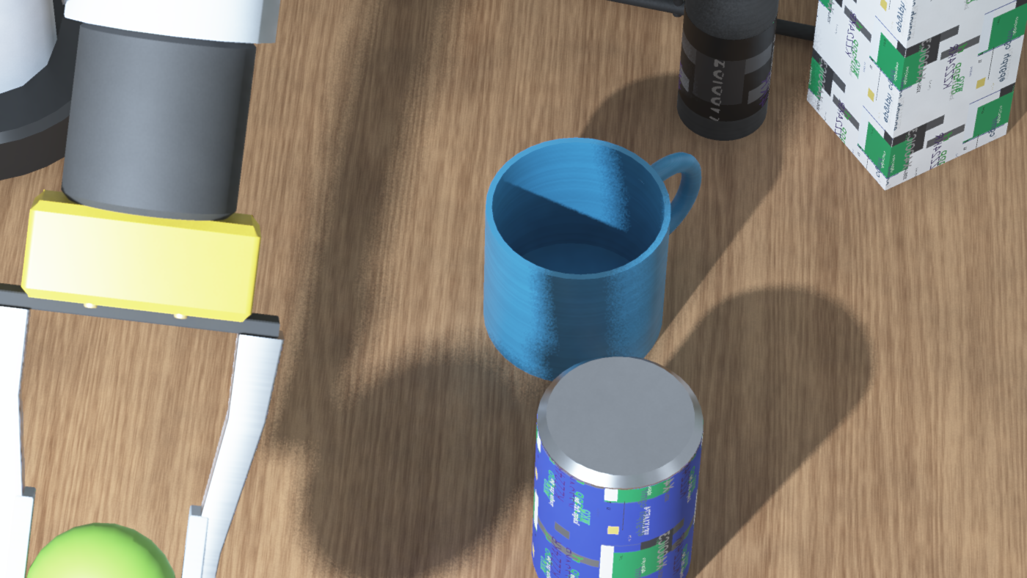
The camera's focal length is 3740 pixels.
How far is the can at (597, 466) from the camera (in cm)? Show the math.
True span ≈ 7.3 cm
Endpoints: (535, 464), (698, 471)
Apparent span = √((698 − 535)² + (471 − 464)²) = 163 px
Distance = focal length × true span / apparent span = 3740 × 7.3 / 163 = 167.5 cm
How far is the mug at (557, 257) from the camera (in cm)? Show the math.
True span ≈ 8.7 cm
Endpoints: (484, 247), (665, 273)
Apparent span = √((665 − 484)² + (273 − 247)²) = 183 px
Distance = focal length × true span / apparent span = 3740 × 8.7 / 183 = 177.8 cm
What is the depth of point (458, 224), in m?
1.868
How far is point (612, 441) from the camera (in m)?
1.649
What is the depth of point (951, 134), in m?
1.883
